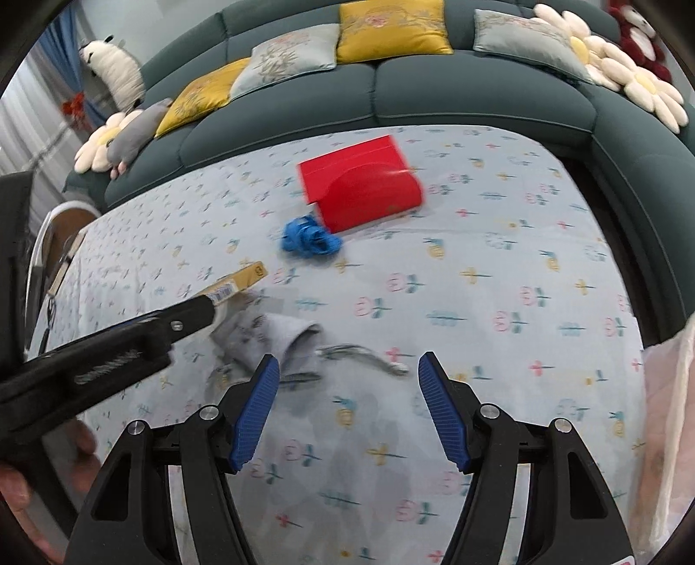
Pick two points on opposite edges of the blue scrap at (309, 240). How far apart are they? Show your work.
Real size ≈ 3.3 cm
Edges: (297, 256), (322, 225)
Apparent size = √((322 − 297)² + (256 − 225)²) = 40 px
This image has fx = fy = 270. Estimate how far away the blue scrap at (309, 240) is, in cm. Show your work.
Depth = focal length × real size ÷ apparent size = 270 × 3.3 ÷ 40 = 22.3 cm
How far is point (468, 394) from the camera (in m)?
0.09
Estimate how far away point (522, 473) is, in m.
0.11
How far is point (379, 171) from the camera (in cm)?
20.0
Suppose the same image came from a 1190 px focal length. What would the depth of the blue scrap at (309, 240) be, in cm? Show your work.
Depth = focal length × real size ÷ apparent size = 1190 × 3.3 ÷ 40 = 98.2 cm
